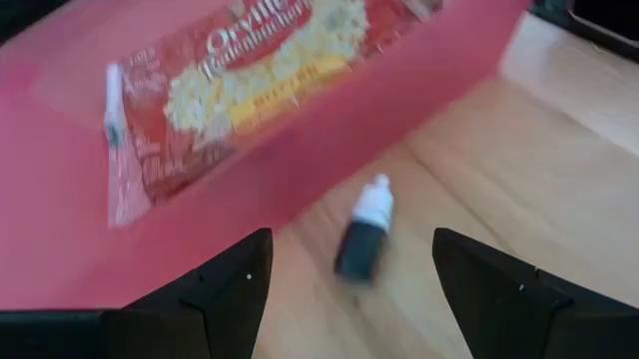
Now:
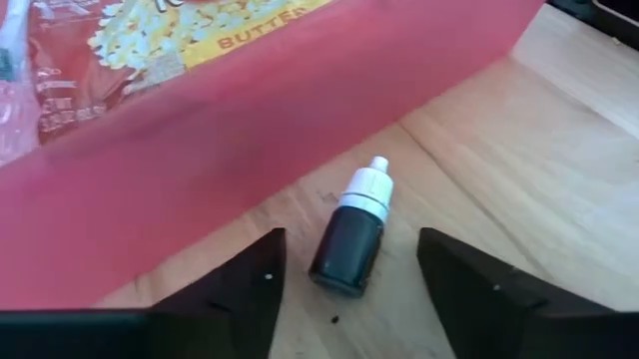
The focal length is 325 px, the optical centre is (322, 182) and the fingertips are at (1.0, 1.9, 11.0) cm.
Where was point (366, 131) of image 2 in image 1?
[372, 152]
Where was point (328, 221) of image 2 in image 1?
[344, 229]
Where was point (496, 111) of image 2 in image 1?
[485, 124]
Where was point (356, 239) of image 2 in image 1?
[364, 242]
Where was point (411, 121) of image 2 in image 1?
[411, 139]
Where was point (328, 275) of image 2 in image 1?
[345, 271]
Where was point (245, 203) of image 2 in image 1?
[285, 220]
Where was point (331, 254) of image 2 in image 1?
[347, 255]
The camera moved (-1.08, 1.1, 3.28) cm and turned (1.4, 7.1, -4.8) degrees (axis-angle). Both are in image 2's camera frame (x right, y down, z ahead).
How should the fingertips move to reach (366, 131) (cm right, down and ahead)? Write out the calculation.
Match in image 1: (372, 152)
Lens distortion: small
Corrected for the turn = (372, 152) rotated by (-1.4, -7.1, 4.8) degrees = (333, 163)
Disparity in x = 333 − 366 = -33 px
Pixels from centre = 333 − 322 = 11 px
Depth = (focal length × move right − pixels from centre × move ahead) ÷ disparity = (325 × (-1.08) − 11 × 3.28) ÷ (-33) = (-351 − 36.08) ÷ (-33) = -387.08 ÷ (-33) = 11.7 cm
Right of the camera = (x − centre x) × depth ÷ focal length = (366 − 322) × 11.7 ÷ 325 = 1.6 cm
Down from the camera = (y − centre y) × depth ÷ focal length = (131 − 182) × 11.7 ÷ 325 = -1.8 cm
From the fingertips = (right, down, depth) − fingertips = (1.6, -1.8, 11.7) − (1.0, 1.9, 11.0) = (0.6, -3.7, 0.7) cm
Between the fingers? no
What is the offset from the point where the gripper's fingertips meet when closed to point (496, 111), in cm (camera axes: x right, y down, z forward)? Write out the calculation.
Match in image 1: (485, 124)
Lens distortion: small
Corrected for the turn = (485, 124) rotated by (-1.4, -7.1, 4.8) degrees = (441, 146)
Disparity in x = 441 − 496 = -55 px
Pixels from centre = 441 − 322 = 119 px
Depth = (focal length × move right − pixels from centre × move ahead) ÷ disparity = (325 × (-1.08) − 119 × 3.28) ÷ (-55) = (-351 − 390.32) ÷ (-55) = -741.32 ÷ (-55) = 13.5 cm
Right of the camera = (x − centre x) × depth ÷ focal length = (496 − 322) × 13.5 ÷ 325 = 7.2 cm
Down from the camera = (y − centre y) × depth ÷ focal length = (111 − 182) × 13.5 ÷ 325 = -2.9 cm
From the fingertips = (right, down, depth) − fingertips = (7.2, -2.9, 13.5) − (1.0, 1.9, 11.0) = (6.2, -4.8, 2.5) cm
Between the fingers? no
